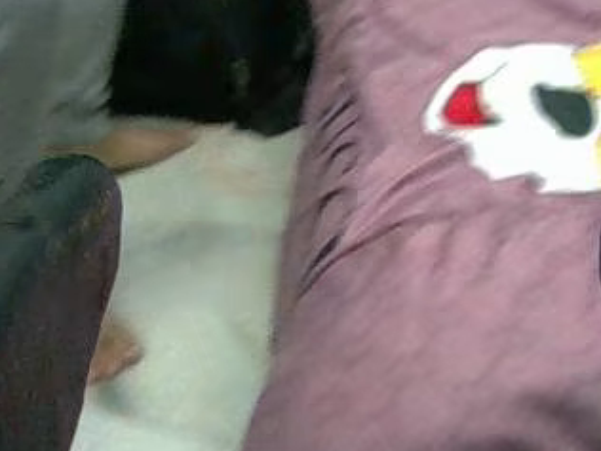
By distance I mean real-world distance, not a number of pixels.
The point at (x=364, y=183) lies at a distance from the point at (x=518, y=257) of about 11 cm.
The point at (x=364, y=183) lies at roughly 39 cm from the camera.
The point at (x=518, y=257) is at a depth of 31 cm.
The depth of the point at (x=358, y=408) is 29 cm.
